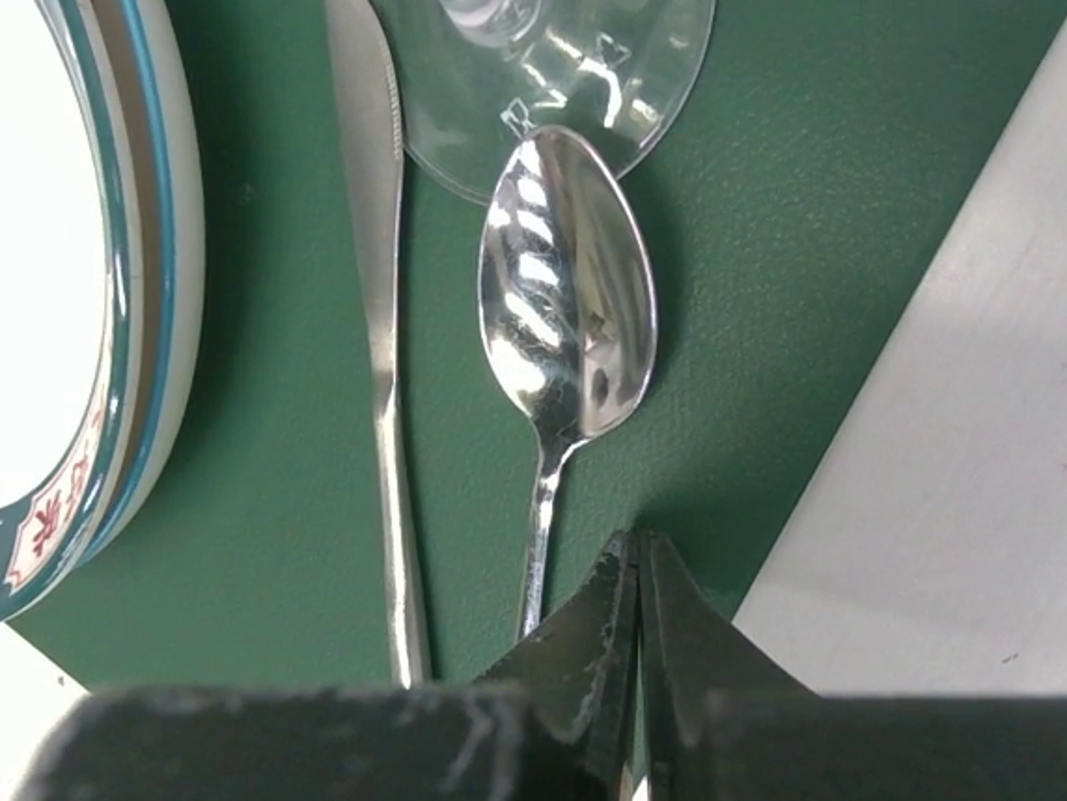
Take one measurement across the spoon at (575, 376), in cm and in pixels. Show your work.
Real size ≈ 2.8 cm
Opposite edges: (501, 386), (651, 367)
Size in pixels = √((651 - 501)² + (386 - 367)²) = 151 px
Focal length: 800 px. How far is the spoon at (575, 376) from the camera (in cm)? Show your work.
Depth = focal length × real size / size in pixels = 800 × 2.8 / 151 = 14.8 cm
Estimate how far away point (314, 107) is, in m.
0.159
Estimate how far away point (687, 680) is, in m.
0.080
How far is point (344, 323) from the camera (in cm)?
16.8
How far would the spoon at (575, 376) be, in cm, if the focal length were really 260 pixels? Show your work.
Depth = focal length × real size / size in pixels = 260 × 2.8 / 151 = 4.8 cm
